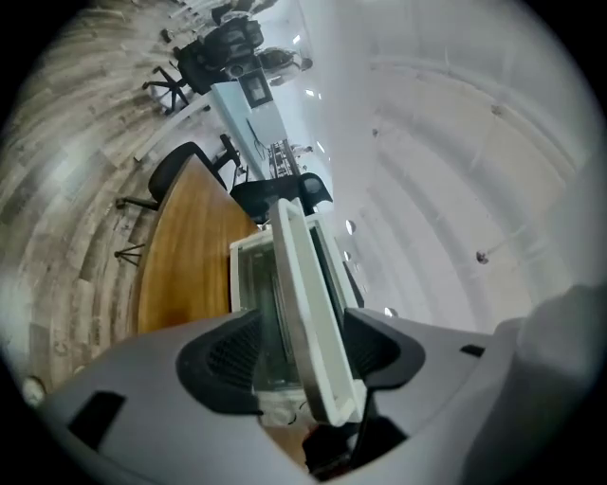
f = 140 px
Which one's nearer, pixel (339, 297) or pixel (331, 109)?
Pixel (339, 297).

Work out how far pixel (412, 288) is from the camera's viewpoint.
379 cm.

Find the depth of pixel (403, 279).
419 cm.

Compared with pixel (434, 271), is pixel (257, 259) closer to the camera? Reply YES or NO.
YES.

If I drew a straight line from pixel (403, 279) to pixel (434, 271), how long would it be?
149 cm.

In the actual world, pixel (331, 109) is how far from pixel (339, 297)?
420 cm.

